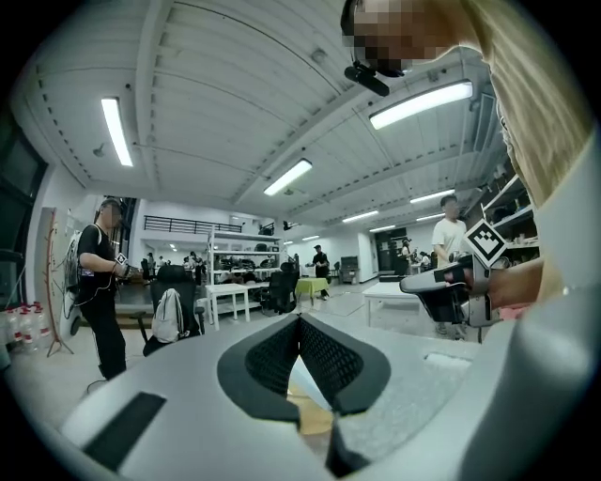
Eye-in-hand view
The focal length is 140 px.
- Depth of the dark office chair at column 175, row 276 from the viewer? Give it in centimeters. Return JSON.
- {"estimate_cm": 123}
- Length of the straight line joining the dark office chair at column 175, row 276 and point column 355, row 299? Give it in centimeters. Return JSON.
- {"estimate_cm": 405}
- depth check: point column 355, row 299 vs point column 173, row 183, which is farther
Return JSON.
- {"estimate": "point column 355, row 299"}
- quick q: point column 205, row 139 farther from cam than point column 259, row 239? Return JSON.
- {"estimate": false}
